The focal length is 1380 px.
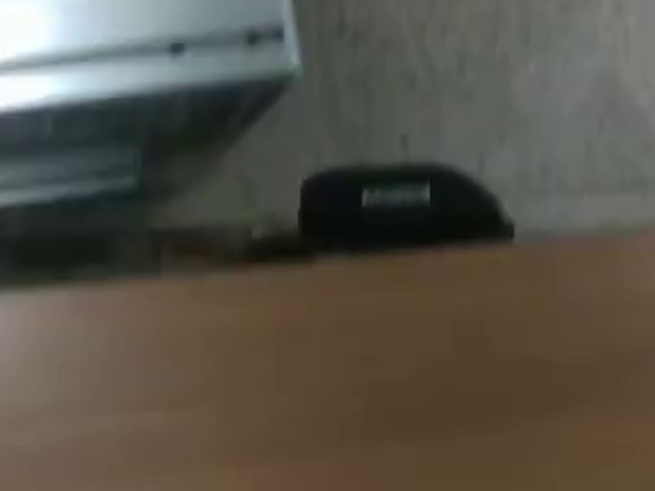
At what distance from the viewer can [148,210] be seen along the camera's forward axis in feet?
4.171

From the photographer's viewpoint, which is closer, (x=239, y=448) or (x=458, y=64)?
(x=239, y=448)

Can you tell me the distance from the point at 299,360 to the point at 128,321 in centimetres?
7.4

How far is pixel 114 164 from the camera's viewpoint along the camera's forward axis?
113.2 centimetres

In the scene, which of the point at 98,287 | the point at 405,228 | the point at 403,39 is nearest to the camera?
the point at 98,287

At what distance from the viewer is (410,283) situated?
0.598m

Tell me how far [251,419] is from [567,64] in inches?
32.39

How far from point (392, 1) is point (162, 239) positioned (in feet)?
1.007

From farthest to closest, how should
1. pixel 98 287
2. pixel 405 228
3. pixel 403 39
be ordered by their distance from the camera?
1. pixel 403 39
2. pixel 405 228
3. pixel 98 287

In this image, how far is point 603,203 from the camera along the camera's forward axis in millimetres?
1336

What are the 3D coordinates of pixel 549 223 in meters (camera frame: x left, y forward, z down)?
(-0.209, 1.328, -0.020)

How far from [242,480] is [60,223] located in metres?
0.715

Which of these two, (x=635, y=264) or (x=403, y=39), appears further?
(x=403, y=39)

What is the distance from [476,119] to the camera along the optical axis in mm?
1317

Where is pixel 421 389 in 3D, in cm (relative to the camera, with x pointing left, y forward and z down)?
(-4.1, 59.8, 6.2)

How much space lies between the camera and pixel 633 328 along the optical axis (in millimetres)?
612

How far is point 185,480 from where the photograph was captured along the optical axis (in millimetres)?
583

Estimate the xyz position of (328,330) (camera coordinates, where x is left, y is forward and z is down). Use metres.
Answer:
(-0.001, 0.593, 0.037)

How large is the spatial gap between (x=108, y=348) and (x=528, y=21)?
0.835 metres

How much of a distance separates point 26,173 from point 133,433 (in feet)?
1.904

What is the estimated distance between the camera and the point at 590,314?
610 mm

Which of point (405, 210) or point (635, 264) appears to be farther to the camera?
point (405, 210)

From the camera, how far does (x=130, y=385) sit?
22.83 inches
